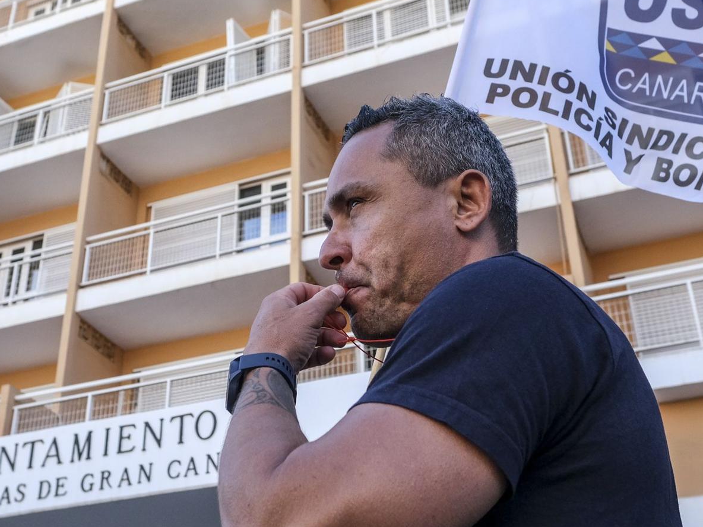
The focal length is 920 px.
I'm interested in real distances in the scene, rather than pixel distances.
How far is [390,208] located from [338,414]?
842 cm

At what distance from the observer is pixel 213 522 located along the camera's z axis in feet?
36.2

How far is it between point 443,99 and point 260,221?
49.7ft

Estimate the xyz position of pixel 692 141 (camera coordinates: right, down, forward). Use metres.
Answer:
(1.68, -0.60, 4.39)

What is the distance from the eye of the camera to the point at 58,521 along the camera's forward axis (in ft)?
35.4

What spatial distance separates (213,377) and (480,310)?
42.9 feet

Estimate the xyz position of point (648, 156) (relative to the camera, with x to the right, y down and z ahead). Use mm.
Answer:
(1475, -529, 4441)

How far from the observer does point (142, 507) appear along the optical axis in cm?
1036

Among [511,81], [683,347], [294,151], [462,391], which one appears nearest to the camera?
[462,391]

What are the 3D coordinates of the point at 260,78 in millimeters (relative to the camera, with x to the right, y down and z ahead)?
(-1642, -3352, 16638)

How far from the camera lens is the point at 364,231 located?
1.72 meters

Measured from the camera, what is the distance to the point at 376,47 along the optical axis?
52.1ft

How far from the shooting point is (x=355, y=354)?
12.9 meters

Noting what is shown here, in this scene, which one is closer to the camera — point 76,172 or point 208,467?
point 208,467

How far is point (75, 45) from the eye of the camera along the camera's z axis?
65.9ft

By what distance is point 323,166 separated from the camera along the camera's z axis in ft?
54.4

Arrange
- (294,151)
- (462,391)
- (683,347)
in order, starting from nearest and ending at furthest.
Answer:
1. (462,391)
2. (683,347)
3. (294,151)

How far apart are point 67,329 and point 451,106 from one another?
14.7 meters

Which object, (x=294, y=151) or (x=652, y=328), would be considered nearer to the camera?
(x=652, y=328)

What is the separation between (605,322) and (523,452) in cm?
35

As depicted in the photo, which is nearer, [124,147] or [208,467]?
[208,467]

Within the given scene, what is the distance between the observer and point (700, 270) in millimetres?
13155

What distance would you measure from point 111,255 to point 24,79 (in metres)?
6.37
